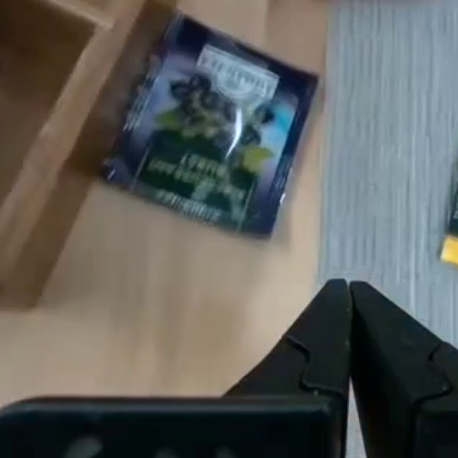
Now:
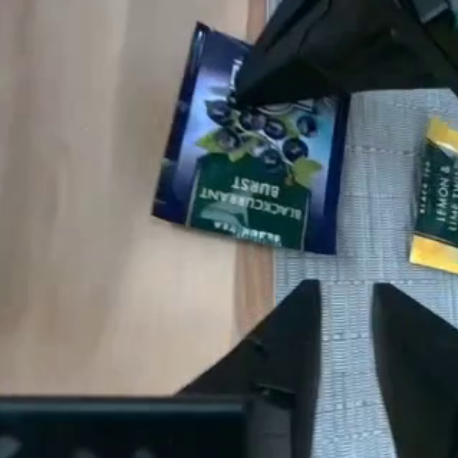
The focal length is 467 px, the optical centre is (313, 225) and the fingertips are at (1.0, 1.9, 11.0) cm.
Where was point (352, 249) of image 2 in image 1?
[389, 247]
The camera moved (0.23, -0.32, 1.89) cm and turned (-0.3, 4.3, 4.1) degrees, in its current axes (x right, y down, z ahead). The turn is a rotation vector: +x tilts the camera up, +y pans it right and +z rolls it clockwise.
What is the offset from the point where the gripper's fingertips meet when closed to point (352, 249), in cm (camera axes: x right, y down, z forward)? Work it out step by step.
In image 1: (389, 247)
Lens distortion: small
Without the rotation = (389, 247) rotated by (0.3, -4.3, -4.1) degrees = (355, 240)
Disparity in y = 240 − 249 = -9 px, too small to triangulate
Depth ≈ 17.8 cm
Right of the camera = (x − centre x) × depth ÷ focal length = (352 − 313) × 17.8 ÷ 467 = 1.5 cm
Down from the camera = (y − centre y) × depth ÷ focal length = (249 − 225) × 17.8 ÷ 467 = 0.9 cm
From the fingertips = (right, down, depth) − fingertips = (1.5, 0.9, 17.8) − (1.0, 1.9, 11.0) = (0.5, -1.0, 6.8) cm
If I closed now, would that point be between the fingertips? no
